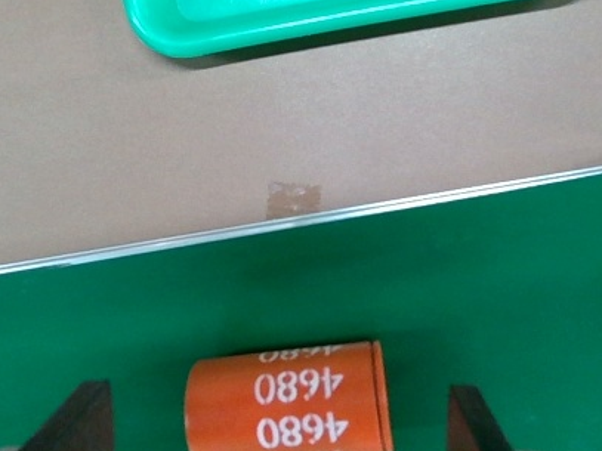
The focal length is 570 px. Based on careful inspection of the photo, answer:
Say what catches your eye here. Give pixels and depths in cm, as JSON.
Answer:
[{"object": "orange cylinder", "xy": [289, 405], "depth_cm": 22.6}]

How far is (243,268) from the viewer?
25.7 cm

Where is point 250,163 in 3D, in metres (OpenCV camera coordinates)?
(-0.028, -0.035, 0.319)

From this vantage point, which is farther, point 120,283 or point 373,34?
point 373,34

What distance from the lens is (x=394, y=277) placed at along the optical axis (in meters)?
0.250

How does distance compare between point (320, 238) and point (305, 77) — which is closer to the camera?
point (320, 238)

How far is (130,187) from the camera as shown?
328 millimetres

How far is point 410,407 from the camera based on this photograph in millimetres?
259

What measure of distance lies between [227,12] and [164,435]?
216 mm

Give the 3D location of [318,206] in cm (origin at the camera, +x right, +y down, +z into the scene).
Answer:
(1.0, -1.1, 31.9)

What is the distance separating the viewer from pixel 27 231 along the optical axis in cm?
33.8

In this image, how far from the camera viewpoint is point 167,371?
0.879 ft

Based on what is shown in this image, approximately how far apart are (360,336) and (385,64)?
14.5 cm

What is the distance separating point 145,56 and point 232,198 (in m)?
0.092

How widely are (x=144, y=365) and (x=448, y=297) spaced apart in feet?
0.463

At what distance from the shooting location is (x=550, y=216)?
9.42 inches

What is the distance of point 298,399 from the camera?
0.226 m

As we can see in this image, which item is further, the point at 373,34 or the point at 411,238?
the point at 373,34
